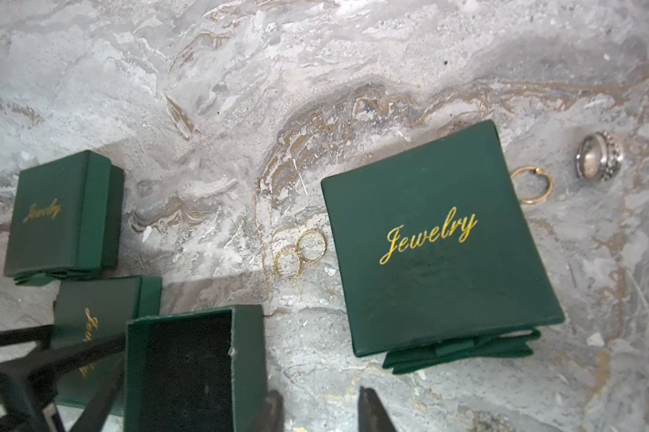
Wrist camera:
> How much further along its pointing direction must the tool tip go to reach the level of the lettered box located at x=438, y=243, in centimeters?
approx. 5.9 centimeters
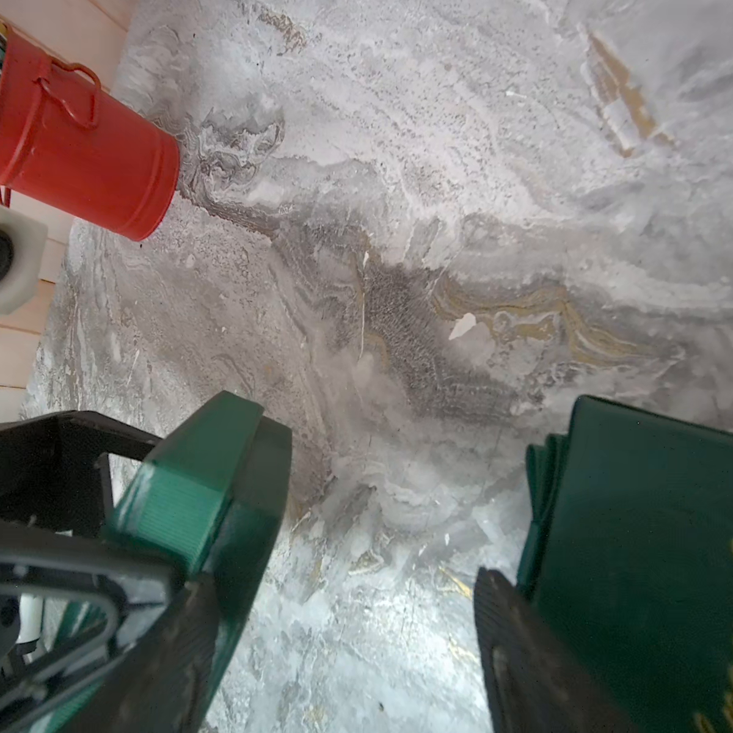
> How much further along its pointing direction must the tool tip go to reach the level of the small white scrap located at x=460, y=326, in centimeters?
approx. 9.6 centimeters
